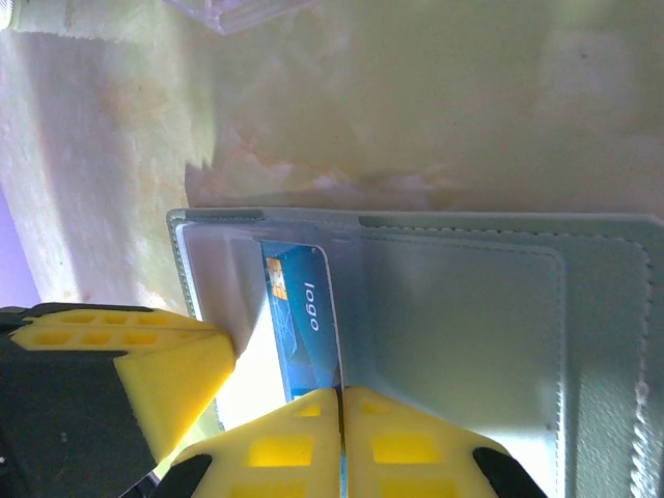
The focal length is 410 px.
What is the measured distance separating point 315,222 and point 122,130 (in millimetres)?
134

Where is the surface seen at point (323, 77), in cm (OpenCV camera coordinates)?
(-0.3, -4.2, 9.8)

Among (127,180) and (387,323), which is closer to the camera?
(387,323)

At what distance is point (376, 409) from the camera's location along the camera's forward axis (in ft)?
0.260

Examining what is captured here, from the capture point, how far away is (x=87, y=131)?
0.219m

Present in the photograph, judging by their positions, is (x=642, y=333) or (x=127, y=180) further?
(x=127, y=180)

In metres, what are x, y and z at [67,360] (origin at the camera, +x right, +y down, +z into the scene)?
(-0.072, 0.030, 0.107)

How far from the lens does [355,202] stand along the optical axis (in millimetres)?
103

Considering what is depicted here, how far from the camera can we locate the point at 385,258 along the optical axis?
0.298 feet

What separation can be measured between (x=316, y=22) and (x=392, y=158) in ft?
0.122

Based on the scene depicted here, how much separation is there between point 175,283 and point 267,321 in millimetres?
93

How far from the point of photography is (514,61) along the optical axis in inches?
2.71

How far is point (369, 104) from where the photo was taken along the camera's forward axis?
91 mm

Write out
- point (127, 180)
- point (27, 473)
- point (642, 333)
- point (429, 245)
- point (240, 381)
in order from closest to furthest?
point (642, 333)
point (429, 245)
point (27, 473)
point (240, 381)
point (127, 180)

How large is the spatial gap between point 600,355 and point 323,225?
0.207 ft

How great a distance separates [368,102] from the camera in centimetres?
9.1

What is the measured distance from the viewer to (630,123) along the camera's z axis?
2.38 inches
